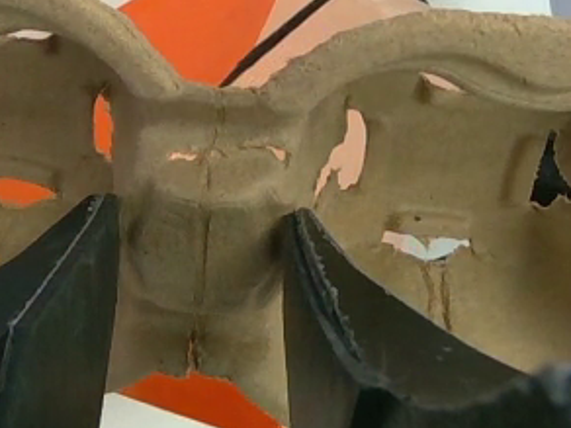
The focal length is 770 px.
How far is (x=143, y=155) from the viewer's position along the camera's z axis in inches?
5.55

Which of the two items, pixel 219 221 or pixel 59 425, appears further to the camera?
pixel 219 221

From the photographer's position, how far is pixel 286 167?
0.473 feet

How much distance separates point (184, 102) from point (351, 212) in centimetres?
5.7

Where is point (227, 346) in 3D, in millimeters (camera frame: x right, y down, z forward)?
(-12, 28, 166)

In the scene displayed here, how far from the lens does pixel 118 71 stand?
131 millimetres

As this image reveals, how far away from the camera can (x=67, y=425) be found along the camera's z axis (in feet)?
0.340

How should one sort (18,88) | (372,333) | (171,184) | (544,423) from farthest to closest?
(18,88) > (171,184) > (372,333) > (544,423)

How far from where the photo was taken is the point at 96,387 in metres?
0.125

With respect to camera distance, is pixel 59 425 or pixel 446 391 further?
pixel 59 425

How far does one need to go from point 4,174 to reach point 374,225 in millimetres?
88

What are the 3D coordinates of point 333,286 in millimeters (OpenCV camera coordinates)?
(6, 9, 102)

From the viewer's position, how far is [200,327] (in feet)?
0.534

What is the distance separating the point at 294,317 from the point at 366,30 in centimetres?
4.8

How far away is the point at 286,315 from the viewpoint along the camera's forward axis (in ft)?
0.413

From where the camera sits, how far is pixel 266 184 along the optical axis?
0.465 ft

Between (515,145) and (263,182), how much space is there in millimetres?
61

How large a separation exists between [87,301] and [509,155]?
100mm

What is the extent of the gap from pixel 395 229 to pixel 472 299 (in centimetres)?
2.3

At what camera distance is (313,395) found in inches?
3.59

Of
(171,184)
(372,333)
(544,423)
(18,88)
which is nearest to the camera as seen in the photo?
(544,423)

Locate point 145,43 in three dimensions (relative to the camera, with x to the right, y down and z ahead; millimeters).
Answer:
(-24, -30, 131)

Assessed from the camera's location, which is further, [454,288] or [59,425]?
[454,288]
